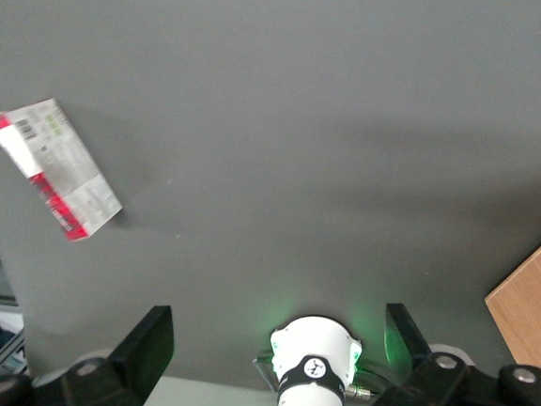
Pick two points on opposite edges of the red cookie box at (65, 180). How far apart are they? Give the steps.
Physical size: about 21.0 cm
Opposite edges: (18, 109), (98, 230)
Size in the image = sqrt((98 - 18)^2 + (230 - 109)^2) = 145 px
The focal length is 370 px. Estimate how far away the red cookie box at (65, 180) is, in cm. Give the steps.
Distance from the camera = focal length * physical size / size in the image = 370 * 21.0 / 145 = 53.6 cm
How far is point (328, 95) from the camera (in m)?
0.539
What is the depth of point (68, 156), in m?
0.584
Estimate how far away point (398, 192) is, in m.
0.595
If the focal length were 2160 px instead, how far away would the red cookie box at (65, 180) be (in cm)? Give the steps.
Distance from the camera = focal length * physical size / size in the image = 2160 * 21.0 / 145 = 312.8 cm
